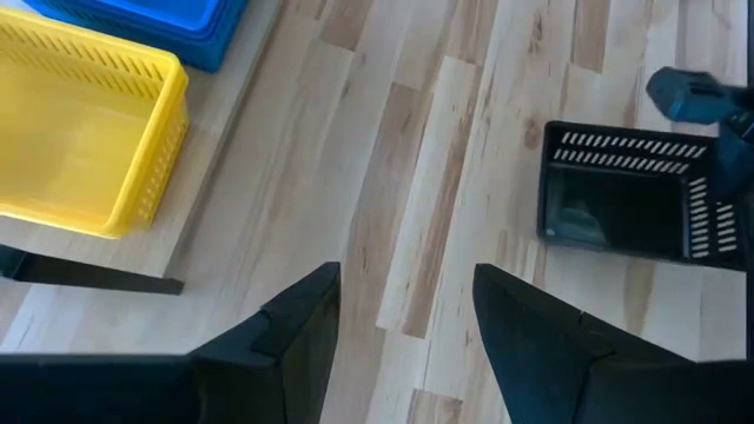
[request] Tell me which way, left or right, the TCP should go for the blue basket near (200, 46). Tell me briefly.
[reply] The blue basket near (200, 46)? left.
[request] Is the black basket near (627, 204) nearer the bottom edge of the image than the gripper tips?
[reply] No.
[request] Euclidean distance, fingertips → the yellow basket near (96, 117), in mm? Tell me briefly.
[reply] 294 millimeters.
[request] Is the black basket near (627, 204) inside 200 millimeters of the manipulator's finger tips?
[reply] No.
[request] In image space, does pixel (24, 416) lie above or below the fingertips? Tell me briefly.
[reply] Pixel (24, 416) appears below the fingertips in the image.
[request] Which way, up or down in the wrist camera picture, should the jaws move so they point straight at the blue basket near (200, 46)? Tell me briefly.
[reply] Up, in the image.
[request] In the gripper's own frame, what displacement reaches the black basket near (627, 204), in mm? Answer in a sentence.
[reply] Shift 245 millimeters to the right, 67 millimeters down and 277 millimeters forward.
